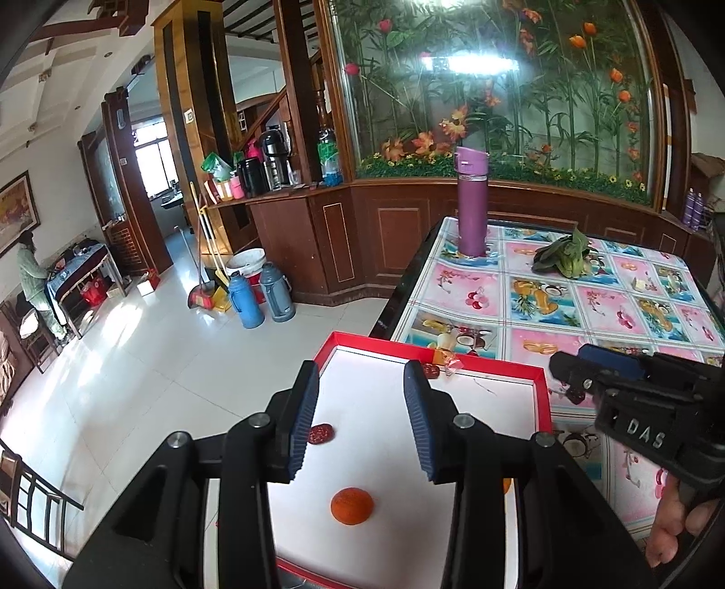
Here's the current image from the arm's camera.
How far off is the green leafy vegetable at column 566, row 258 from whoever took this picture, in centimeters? About 41 centimeters from the camera.
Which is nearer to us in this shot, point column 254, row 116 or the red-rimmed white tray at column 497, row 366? That would be the red-rimmed white tray at column 497, row 366.
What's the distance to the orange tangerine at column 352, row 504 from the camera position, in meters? About 0.17 meters from the camera.
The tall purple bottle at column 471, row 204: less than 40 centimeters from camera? no
